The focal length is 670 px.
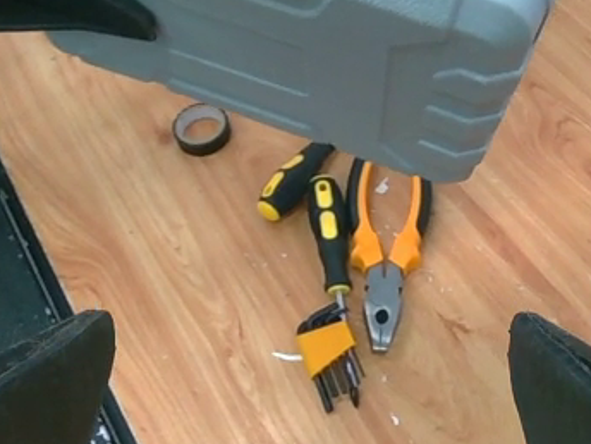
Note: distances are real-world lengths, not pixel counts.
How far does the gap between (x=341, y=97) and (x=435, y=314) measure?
23.0 cm

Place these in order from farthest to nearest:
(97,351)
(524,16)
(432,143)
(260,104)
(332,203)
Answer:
(332,203) > (260,104) > (432,143) > (524,16) > (97,351)

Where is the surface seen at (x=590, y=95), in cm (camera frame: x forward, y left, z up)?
(49.8, -22.5, 9.6)

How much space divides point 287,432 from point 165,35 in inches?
9.85

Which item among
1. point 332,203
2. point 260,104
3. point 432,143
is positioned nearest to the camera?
point 432,143

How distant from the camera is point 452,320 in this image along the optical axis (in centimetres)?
41.9

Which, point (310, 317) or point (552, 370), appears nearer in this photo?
point (552, 370)

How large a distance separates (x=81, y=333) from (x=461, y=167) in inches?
6.09

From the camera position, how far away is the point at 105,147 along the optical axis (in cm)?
52.4

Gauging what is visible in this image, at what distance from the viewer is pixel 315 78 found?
0.226 metres

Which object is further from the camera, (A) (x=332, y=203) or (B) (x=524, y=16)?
(A) (x=332, y=203)

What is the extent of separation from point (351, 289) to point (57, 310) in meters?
0.198

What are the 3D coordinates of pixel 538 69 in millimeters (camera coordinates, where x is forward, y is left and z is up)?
(515, -191, 119)

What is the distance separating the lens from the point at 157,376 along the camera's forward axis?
1.392 ft

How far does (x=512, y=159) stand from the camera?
0.477m

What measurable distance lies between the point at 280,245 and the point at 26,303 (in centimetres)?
17.7

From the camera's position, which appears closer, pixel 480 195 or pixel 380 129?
pixel 380 129

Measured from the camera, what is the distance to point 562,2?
549mm

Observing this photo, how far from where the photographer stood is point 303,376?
0.413 meters

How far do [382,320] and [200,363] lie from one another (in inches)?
4.65

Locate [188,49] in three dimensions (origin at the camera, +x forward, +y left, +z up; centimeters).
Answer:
(24.3, 3.8, 6.1)

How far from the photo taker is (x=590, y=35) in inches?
20.80

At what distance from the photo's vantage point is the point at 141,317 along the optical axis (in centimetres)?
44.7
